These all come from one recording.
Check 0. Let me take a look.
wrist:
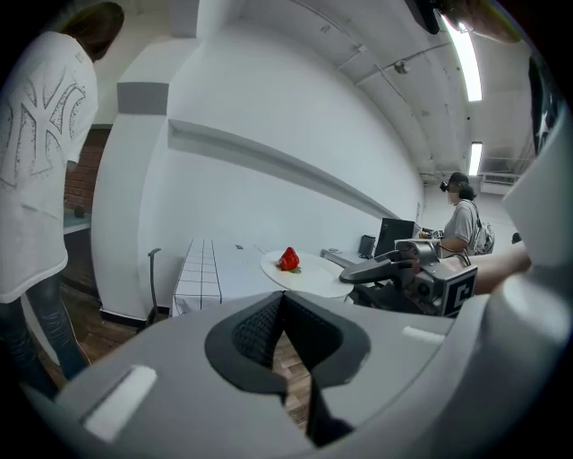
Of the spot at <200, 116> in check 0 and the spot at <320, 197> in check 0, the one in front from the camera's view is the spot at <200, 116> in check 0.
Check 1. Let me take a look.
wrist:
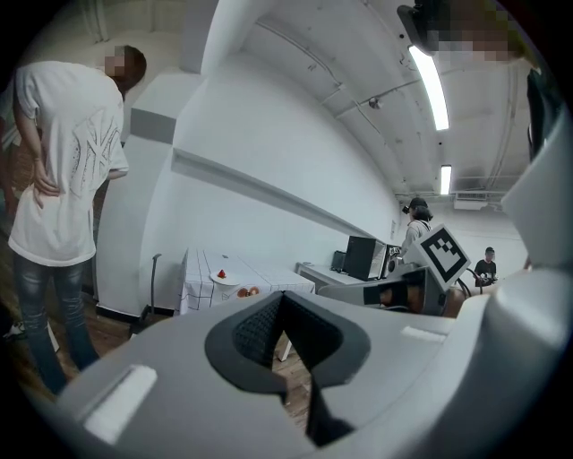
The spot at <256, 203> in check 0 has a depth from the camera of 0.99 m.
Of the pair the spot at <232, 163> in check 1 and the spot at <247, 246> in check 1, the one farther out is the spot at <247, 246> in check 1.
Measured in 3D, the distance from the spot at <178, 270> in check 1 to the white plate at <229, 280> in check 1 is 0.72 m.
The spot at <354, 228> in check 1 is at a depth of 2.12 m.
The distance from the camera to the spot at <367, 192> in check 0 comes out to 1.40 m.
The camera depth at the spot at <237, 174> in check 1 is 1.11 m.
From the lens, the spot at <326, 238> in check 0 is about 1.36 m away.
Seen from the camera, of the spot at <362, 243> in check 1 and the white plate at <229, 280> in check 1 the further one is the spot at <362, 243> in check 1.
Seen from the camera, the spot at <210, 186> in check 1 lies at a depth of 1.04 m.
